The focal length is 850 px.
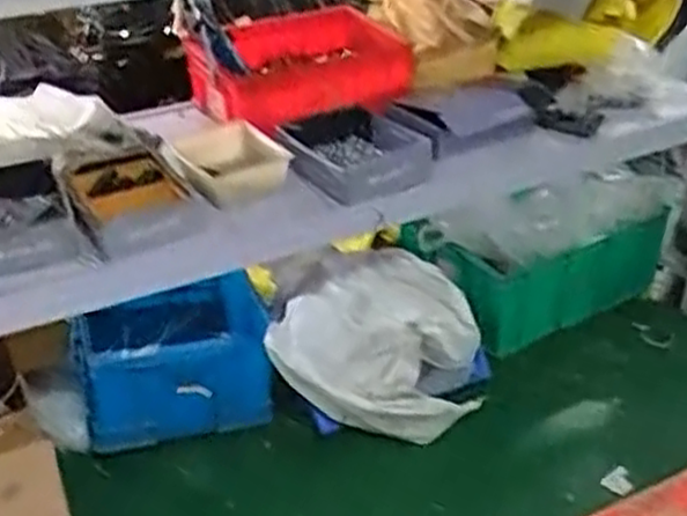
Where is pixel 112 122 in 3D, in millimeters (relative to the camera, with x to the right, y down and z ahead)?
(-450, -265, 1660)

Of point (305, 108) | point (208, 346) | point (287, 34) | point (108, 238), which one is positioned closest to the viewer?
point (108, 238)

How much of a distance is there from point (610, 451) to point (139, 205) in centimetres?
108.6

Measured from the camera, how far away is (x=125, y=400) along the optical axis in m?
1.726

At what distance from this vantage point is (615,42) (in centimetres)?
204.6

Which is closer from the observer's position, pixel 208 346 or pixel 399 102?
pixel 399 102

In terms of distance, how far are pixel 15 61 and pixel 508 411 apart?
1.835 meters

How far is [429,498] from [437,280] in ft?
1.496

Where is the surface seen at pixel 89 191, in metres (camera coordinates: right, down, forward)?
(-0.449, -0.118, 1.506)

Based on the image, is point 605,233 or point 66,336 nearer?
point 66,336

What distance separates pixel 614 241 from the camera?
2.048 metres

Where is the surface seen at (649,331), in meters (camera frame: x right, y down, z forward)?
(0.800, 0.192, 2.210)

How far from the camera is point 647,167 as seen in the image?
2.454 meters

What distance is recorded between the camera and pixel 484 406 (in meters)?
1.852

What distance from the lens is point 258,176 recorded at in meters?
1.482

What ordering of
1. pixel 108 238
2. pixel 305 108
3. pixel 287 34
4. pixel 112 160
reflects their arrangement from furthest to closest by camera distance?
pixel 287 34 > pixel 305 108 > pixel 112 160 > pixel 108 238

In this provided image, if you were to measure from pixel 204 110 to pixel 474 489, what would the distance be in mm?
1002

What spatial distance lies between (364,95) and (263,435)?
2.533ft

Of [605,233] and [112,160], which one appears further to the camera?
[605,233]

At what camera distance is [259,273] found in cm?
213.7

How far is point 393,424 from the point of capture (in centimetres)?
171.0

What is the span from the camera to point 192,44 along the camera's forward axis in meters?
1.792

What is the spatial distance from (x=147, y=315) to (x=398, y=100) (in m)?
1.019
